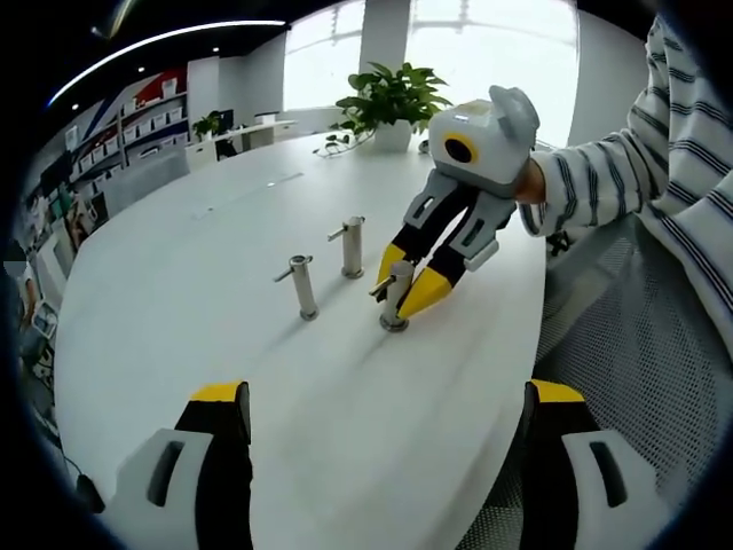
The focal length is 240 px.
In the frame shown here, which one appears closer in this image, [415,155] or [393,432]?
[393,432]

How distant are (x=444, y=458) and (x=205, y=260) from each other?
0.355 meters

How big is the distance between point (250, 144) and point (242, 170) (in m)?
3.265

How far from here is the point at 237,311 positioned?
0.702 ft

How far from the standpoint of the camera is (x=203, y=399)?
6.7cm

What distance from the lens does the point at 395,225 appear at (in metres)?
0.359

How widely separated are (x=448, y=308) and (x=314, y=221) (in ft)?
0.785

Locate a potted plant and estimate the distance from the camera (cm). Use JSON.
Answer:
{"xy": [389, 96], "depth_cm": 64.1}

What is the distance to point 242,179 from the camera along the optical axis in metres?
0.544

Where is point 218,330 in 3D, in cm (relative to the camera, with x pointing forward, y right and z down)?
(19.3, -16.0, 5.0)

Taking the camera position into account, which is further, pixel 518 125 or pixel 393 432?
pixel 393 432

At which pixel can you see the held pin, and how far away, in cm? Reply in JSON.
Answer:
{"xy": [395, 295], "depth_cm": 18.8}

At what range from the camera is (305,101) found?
2.905 meters

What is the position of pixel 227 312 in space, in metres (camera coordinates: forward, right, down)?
(0.211, -0.160, 0.033)

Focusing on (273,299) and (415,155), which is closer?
(273,299)

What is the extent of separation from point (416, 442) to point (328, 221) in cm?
31.6

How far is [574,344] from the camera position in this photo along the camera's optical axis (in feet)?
0.714

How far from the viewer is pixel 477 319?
0.748 ft

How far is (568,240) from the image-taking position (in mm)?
1160
